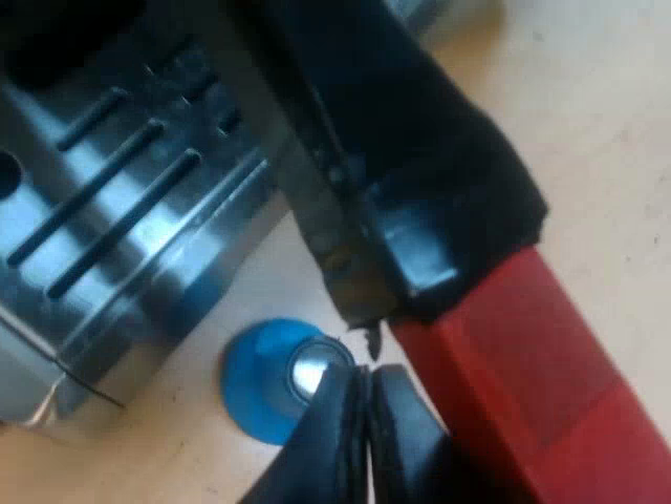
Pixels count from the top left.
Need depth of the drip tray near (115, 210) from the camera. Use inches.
8.2 inches
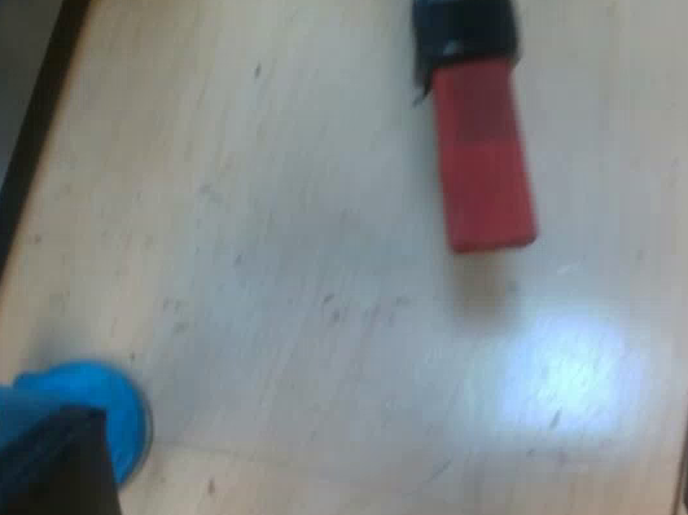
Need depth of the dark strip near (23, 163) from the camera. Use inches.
12.7 inches
